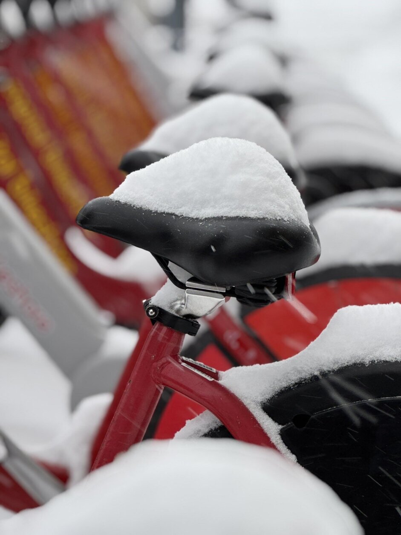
[request] Looking at this photo, what's the depth of the black bicycle seat at (209,242)?
[reply] 34.7 inches
[request] In this picture, how far from the camera is the surface at (211,178)?
[reply] 36.1 inches
[request] If I drew a straight line from the seatpost clamp at (170,319) to the black bicycle seat at (209,242), how long would it be?
[reply] 5.3 inches
[request] depth from camera for the bicycle saddle at (211,215)
[reply] 35.4 inches
[request] Along the viewing direction, how far away is the seatpost clamp?
[reply] 38.7 inches
[request] Estimate the distance from the camera to the silver metal bracket.
[reply] 37.5 inches
[request] For this image, determine the depth of the surface at (252,227).
[reply] 34.8 inches
[request] Can you tell how far the surface at (267,251) is from the camera?
[reply] 34.7 inches
